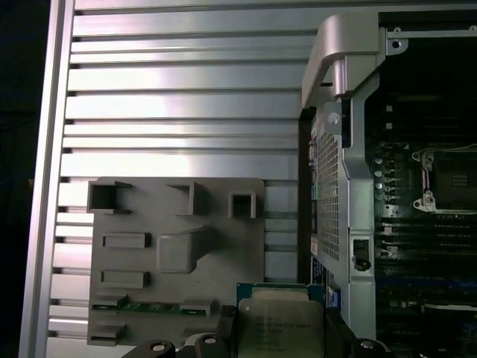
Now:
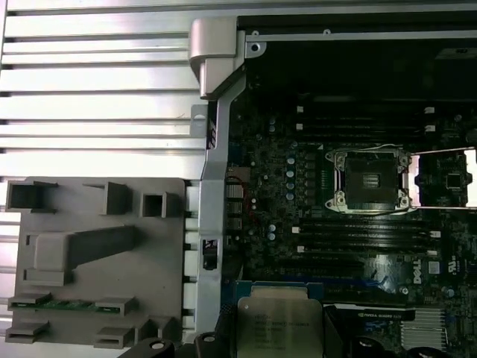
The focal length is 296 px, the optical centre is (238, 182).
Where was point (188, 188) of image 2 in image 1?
[267, 188]
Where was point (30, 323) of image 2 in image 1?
[105, 325]
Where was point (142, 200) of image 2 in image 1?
[230, 200]
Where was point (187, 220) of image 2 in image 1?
[267, 221]
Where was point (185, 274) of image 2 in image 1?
[266, 275]
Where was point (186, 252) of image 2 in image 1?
[267, 253]
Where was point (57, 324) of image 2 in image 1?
[134, 326]
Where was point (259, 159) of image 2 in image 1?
hidden
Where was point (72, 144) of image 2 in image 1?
[144, 143]
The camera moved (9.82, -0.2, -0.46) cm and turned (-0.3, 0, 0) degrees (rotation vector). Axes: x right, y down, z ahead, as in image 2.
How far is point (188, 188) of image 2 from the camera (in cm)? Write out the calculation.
Match in image 1: (267, 188)
Lens distortion: small
Without the rotation = (267, 188) rotated by (0.3, 0, 0) degrees = (267, 186)
Shift in x = 267 - 188 = 79 px
Pixels from centre = 267 - 238 = 29 px
Depth = (focal length * move right - pixels from centre * move ahead) / shift = (296 * 9.82 - 29 * (-0.46)) / 79 = (2906.72 - (-13.34)) / 79 = 2920.06 / 79 = 37.0 cm
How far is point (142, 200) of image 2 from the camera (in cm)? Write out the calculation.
Match in image 1: (230, 200)
Lens distortion: small
Without the rotation = (230, 200) rotated by (0.3, 0, 0) degrees = (230, 198)
Shift in x = 230 - 142 = 88 px
Pixels from centre = 230 - 238 = -8 px
Depth = (focal length * move right - pixels from centre * move ahead) / shift = (296 * 9.82 - (-8) * (-0.46)) / 88 = (2906.72 - 3.68) / 88 = 2903.04 / 88 = 33.0 cm
